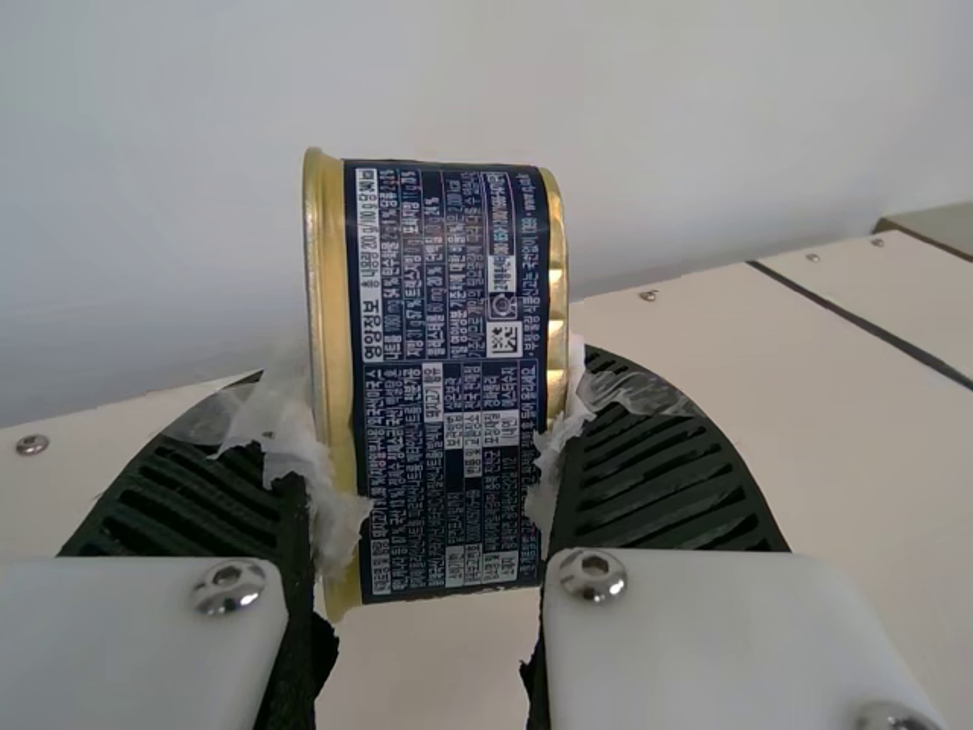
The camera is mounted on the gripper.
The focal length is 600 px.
### Would you mind estimating how wide the dark blue printed label seen at (447, 239) is in centimeters? Just the number.
3.4

### I'm curious how long the dark blue printed label seen at (447, 239) is. I need it in centimeters. Just the number.
8.0

### Estimate how far from the lens the dark blue printed label seen at (447, 239) is. I need it in centimeters. Just the number.
10.3

